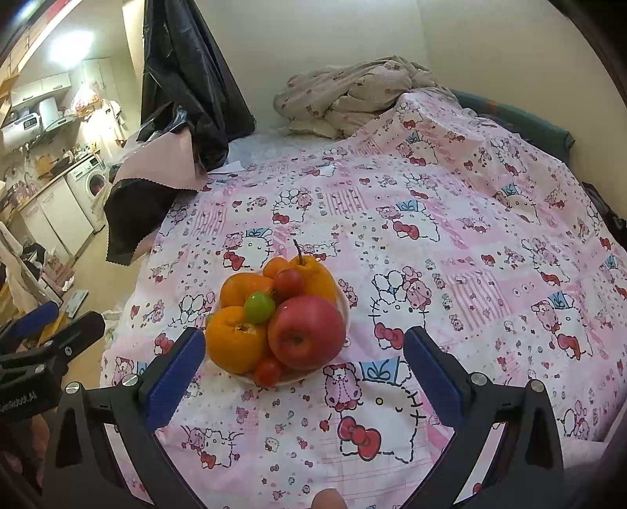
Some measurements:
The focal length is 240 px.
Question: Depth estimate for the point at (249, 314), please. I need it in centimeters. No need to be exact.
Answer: 25 centimeters.

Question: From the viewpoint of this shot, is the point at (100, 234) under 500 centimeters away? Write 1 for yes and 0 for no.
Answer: 1

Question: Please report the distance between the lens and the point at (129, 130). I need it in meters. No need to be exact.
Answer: 2.29 meters.

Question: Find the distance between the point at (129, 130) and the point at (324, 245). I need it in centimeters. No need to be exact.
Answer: 351 centimeters.

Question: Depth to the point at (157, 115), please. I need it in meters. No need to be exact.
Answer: 0.83 meters.

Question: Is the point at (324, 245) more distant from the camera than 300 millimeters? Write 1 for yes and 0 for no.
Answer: 1

